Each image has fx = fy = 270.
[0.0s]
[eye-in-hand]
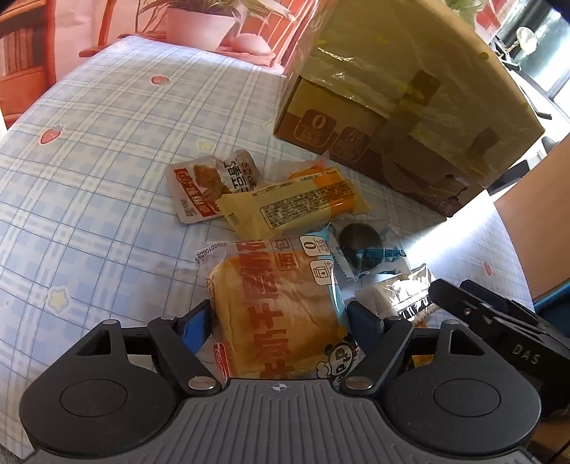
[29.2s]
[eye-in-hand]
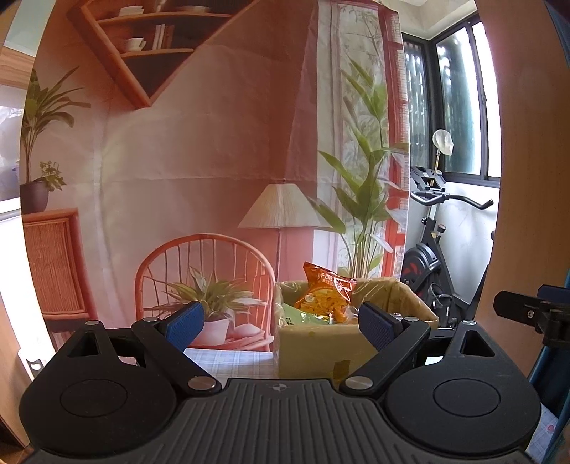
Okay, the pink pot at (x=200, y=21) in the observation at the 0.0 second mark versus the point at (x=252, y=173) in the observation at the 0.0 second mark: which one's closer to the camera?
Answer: point at (x=252, y=173) in the observation at the 0.0 second mark
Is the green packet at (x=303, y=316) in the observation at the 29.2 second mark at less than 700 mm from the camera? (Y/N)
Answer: Y
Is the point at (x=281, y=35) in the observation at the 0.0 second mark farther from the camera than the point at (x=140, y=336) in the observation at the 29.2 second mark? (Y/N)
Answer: Y
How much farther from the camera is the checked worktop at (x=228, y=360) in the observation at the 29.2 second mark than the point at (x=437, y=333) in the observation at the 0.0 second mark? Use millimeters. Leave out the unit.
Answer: 555
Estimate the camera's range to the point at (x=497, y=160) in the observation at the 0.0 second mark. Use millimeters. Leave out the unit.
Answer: 246
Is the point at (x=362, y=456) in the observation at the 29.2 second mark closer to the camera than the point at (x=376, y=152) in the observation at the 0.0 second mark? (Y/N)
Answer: Y
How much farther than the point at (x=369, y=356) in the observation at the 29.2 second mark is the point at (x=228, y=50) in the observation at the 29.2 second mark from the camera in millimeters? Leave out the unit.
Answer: 142
